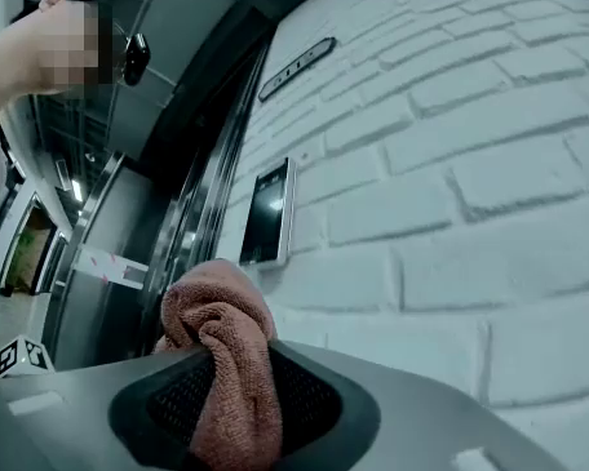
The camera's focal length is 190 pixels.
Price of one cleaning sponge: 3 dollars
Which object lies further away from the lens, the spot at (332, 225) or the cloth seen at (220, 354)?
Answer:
spot at (332, 225)
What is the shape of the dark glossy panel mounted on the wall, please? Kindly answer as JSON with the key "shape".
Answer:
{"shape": "rectangular"}
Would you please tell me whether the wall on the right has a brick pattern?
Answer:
Yes, it does.
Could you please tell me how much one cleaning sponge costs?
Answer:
One cleaning sponge costs 3 dollars.
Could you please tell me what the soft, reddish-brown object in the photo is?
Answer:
It is a piece of fabric that looks like a towel.
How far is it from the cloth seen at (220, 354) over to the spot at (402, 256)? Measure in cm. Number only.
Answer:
15.4
